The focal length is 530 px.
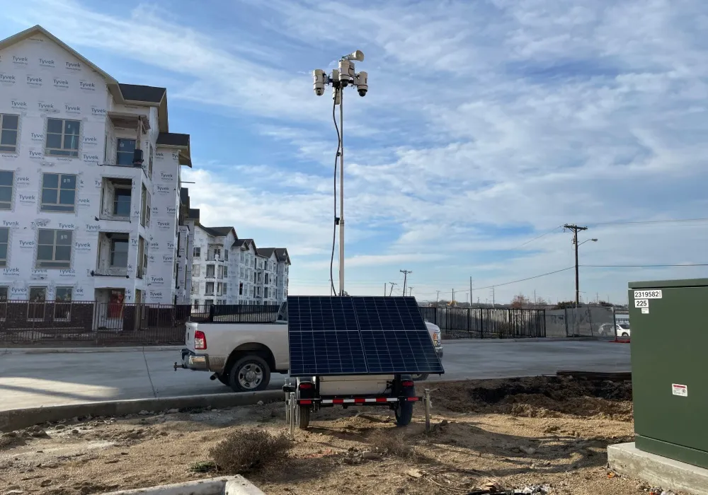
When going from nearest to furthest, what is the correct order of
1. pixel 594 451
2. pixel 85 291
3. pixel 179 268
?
pixel 594 451 → pixel 85 291 → pixel 179 268

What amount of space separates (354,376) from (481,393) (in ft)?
15.3

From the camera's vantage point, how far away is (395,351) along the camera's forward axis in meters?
7.34

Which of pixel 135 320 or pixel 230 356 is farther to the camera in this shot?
pixel 135 320

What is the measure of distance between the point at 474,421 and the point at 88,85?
31984mm

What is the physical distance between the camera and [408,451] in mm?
6207

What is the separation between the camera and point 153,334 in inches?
1000

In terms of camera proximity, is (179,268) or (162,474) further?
(179,268)

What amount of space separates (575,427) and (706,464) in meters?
3.11

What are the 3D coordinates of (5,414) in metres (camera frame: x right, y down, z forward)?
(-5.00, 2.39, 7.66)

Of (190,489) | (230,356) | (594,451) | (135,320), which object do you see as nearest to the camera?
(190,489)

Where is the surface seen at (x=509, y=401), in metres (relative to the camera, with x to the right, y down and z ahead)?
(2.95, 2.92, 10.13)

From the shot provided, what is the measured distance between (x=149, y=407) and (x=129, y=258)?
84.0 ft

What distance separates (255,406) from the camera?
9.32 meters

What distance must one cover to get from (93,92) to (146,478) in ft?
105

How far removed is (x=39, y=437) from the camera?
7.16 m

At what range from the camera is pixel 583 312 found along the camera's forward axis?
3541 cm

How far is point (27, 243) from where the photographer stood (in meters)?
29.9

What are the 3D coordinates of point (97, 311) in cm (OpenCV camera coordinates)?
(-1182, 295, 2458)

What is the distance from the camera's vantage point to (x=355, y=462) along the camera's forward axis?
5719mm

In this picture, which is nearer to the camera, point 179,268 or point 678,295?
point 678,295

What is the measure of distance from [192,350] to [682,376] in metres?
8.72

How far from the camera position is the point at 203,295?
77875mm
